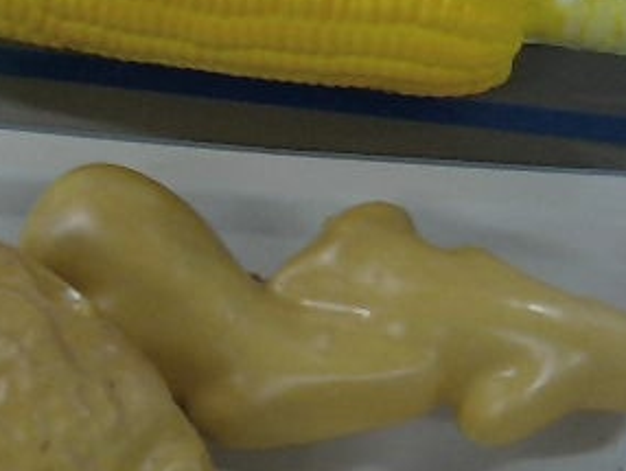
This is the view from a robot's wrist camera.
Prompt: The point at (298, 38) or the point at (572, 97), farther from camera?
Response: the point at (572, 97)

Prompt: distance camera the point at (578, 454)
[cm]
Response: 21.4 cm

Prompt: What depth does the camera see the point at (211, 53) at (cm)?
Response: 24.2 cm

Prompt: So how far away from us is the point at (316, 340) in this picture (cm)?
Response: 18.3 cm

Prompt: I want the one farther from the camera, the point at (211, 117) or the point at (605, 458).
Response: the point at (211, 117)

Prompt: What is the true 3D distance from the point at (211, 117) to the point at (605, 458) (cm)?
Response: 12.5 cm

